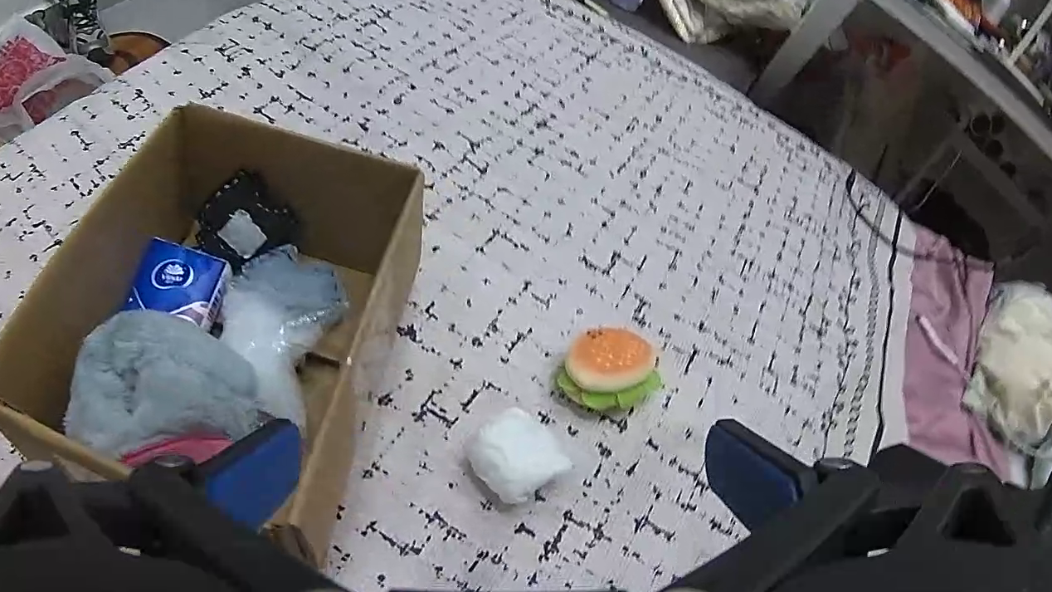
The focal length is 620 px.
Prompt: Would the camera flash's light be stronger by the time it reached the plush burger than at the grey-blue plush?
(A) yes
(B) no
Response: B

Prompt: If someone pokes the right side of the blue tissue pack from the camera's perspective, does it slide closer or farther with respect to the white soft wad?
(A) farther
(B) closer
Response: A

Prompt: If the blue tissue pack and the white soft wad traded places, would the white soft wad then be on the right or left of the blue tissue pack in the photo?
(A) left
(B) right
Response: A

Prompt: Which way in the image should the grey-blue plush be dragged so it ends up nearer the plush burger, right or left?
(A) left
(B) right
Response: B

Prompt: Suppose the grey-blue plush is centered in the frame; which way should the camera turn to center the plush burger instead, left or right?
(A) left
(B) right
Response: B

